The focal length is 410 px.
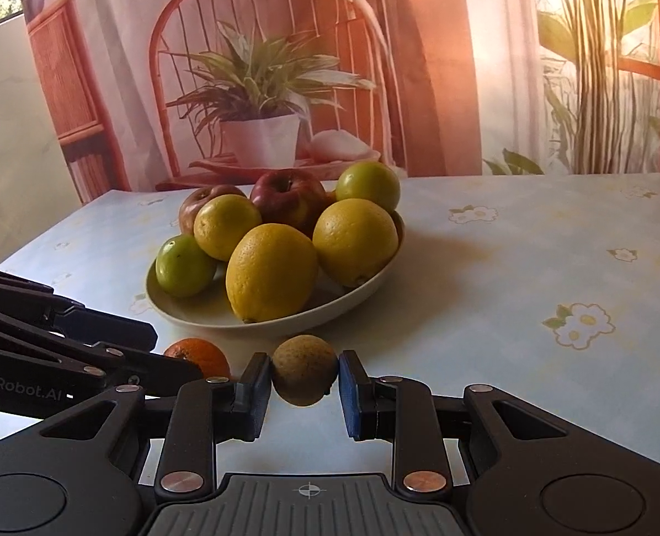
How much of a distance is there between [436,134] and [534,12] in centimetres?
22.6

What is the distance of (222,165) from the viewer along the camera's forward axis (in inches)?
26.37

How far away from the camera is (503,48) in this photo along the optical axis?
0.444m

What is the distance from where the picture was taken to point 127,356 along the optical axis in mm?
149

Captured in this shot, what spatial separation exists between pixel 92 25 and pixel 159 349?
0.661 m

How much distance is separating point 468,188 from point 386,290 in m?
0.190

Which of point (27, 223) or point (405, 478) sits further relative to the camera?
point (27, 223)

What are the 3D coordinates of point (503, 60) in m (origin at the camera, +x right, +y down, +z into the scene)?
(0.229, -0.267, 0.453)

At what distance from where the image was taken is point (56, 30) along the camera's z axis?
57.7cm

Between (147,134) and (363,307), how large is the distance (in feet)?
1.990

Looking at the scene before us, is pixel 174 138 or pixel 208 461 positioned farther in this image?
pixel 174 138

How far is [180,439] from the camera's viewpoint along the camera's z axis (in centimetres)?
6.8

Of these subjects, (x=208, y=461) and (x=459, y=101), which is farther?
(x=459, y=101)

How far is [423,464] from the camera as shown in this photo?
0.208ft

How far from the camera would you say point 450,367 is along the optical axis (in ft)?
0.671

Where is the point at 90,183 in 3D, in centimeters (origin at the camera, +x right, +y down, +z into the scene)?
(-51.5, -18.2, 77.2)

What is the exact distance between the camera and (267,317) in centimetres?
23.1

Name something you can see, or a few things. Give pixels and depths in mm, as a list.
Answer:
- small brown fruit (305,377): 127 mm
